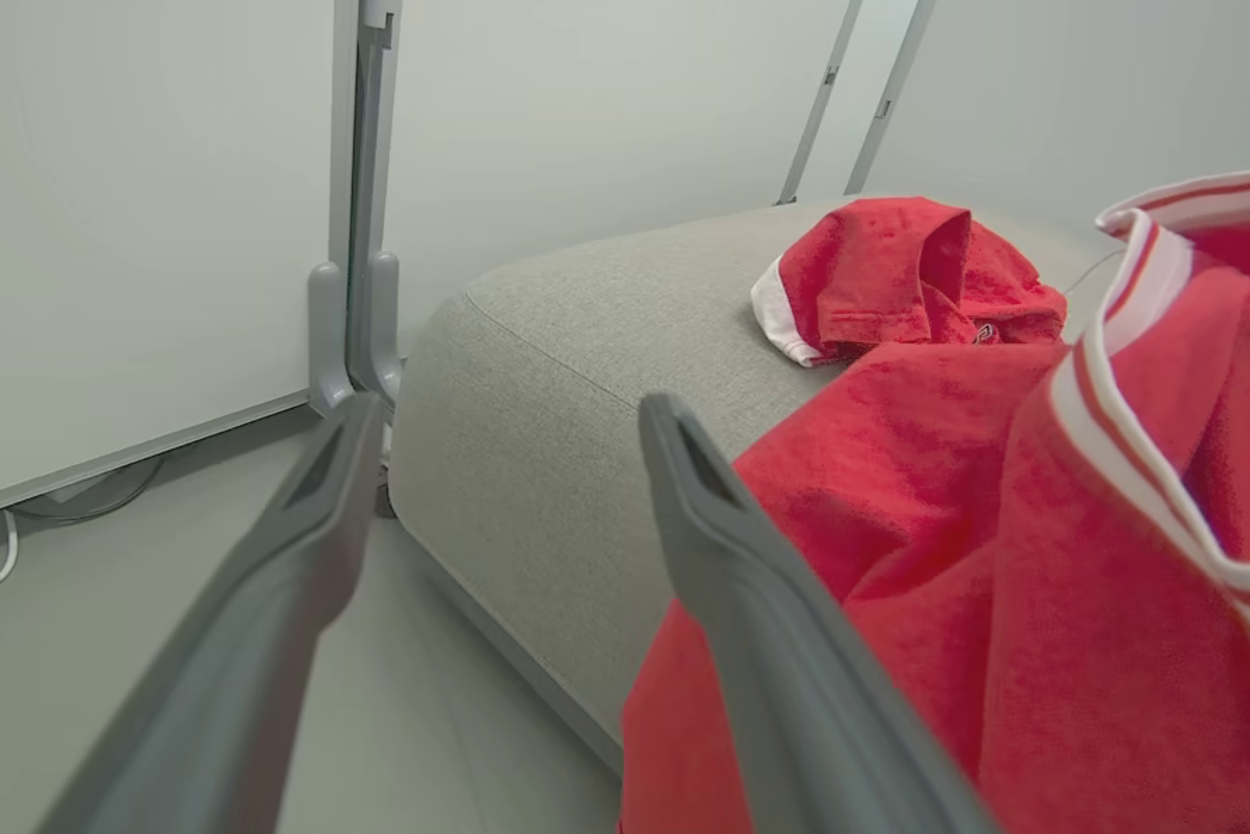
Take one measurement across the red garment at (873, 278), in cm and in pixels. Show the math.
Real span: about 20.2 cm
Edge pixels: (753, 290), (1030, 264)
Span in the image = sqrt((1030 - 753)^2 + (290 - 264)^2) = 278 px
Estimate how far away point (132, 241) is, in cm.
61.3
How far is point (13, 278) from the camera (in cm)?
55.6
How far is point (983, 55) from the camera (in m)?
1.21
